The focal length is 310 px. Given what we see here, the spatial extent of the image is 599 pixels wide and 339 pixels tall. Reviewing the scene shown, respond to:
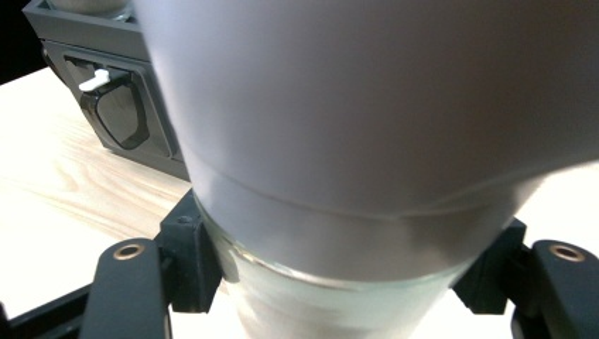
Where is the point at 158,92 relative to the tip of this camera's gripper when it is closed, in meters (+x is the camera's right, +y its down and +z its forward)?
(-0.111, -0.062, 0.110)

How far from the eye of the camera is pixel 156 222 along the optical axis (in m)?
0.255

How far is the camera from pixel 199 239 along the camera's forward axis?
7.3 cm

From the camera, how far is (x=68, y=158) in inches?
12.56

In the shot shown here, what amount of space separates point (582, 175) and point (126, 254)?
1.347 feet

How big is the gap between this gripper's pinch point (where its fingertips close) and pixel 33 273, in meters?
0.240

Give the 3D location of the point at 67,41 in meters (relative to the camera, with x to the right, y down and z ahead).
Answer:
(-0.175, -0.096, 0.230)

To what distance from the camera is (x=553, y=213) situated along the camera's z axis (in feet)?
0.889

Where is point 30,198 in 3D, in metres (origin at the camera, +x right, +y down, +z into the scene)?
(-0.244, 0.027, 0.277)

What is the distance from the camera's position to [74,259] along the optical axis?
230 millimetres

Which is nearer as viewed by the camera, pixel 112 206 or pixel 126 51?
pixel 126 51

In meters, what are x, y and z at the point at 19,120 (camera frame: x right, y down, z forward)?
(-0.346, -0.060, 0.377)

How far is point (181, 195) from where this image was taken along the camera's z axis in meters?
0.277

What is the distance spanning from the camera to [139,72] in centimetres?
21.0

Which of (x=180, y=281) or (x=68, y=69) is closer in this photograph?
(x=180, y=281)

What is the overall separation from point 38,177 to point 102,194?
7.8 cm

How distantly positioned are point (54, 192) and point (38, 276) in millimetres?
91

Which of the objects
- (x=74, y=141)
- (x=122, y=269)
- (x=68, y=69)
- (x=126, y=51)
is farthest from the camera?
(x=74, y=141)

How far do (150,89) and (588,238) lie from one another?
363 mm

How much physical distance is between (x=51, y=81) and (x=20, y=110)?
0.088m

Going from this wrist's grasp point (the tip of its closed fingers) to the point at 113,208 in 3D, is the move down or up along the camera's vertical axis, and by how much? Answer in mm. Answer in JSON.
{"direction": "down", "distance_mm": 28}

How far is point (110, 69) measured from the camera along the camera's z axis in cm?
22.3

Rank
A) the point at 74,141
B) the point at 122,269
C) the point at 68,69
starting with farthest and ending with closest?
the point at 74,141
the point at 68,69
the point at 122,269

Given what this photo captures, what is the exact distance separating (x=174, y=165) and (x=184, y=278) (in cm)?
22.5

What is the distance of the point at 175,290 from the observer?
73 millimetres

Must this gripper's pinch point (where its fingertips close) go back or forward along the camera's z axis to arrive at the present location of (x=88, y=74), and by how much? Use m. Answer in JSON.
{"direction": "forward", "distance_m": 0.124}

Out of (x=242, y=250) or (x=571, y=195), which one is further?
(x=571, y=195)
